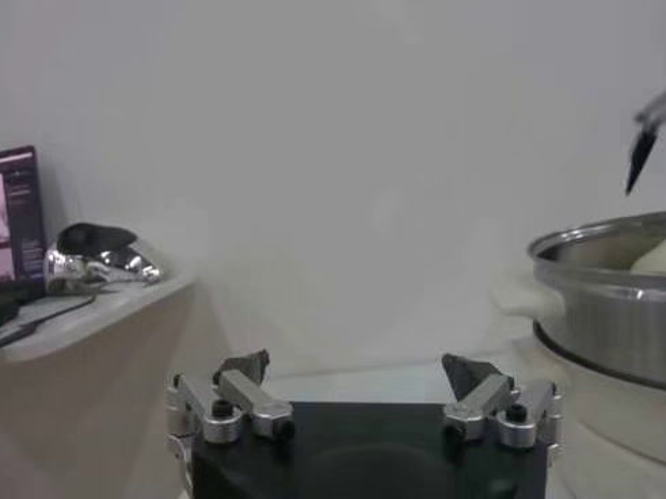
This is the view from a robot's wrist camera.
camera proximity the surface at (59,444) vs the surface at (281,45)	surface at (281,45)
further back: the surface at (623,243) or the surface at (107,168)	surface at (107,168)
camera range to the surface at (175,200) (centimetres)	76.1
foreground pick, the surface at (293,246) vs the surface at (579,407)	surface at (579,407)
